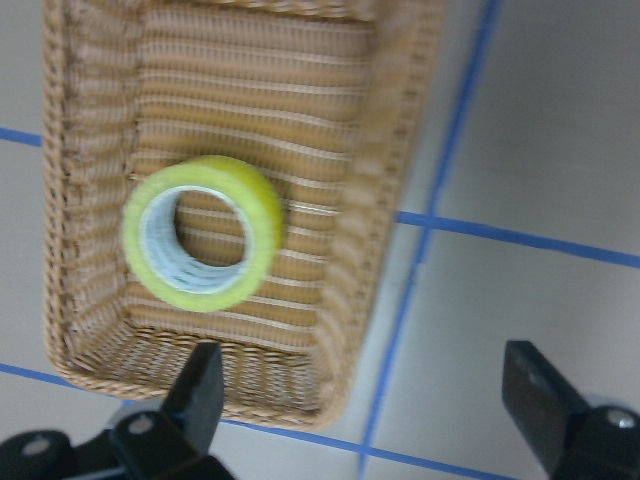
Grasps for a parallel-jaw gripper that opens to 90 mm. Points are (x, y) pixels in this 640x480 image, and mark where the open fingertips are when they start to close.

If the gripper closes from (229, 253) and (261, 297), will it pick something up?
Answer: Yes

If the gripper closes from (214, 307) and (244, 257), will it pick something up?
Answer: No

